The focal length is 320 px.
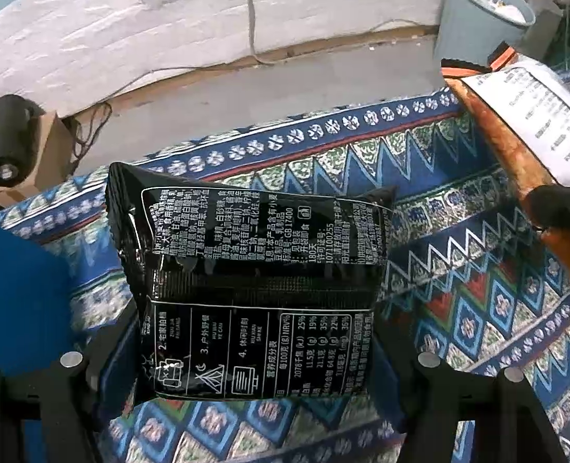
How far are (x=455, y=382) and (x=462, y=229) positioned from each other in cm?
17.2

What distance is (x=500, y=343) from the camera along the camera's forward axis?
0.18 metres

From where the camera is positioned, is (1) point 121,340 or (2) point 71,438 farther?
(1) point 121,340

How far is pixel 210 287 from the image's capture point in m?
0.09

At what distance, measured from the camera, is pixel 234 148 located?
210 mm

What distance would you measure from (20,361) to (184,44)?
0.73 meters

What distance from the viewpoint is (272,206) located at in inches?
3.73

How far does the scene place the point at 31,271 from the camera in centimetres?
15.7

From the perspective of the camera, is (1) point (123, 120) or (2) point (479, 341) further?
(1) point (123, 120)

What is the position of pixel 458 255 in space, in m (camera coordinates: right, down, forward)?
(0.126, 0.019, 0.206)

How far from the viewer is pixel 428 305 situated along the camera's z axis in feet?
0.64

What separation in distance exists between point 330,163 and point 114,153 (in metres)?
0.66

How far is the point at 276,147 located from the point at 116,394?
0.18 metres

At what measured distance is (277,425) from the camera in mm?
165

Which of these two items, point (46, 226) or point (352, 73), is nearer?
point (46, 226)

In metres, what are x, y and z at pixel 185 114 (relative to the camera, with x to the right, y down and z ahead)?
(-0.236, -0.281, 0.703)

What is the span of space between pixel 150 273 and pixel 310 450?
0.15 meters

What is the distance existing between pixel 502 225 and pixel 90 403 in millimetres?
271

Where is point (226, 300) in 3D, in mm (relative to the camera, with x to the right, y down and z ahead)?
(-16, 20, 88)

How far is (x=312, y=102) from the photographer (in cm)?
69.9

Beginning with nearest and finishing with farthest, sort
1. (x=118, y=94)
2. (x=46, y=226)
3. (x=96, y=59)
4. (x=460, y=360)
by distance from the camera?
(x=460, y=360)
(x=46, y=226)
(x=96, y=59)
(x=118, y=94)

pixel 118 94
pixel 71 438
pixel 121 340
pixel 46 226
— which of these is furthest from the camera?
pixel 118 94

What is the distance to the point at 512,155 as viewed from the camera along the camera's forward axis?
0.11 metres
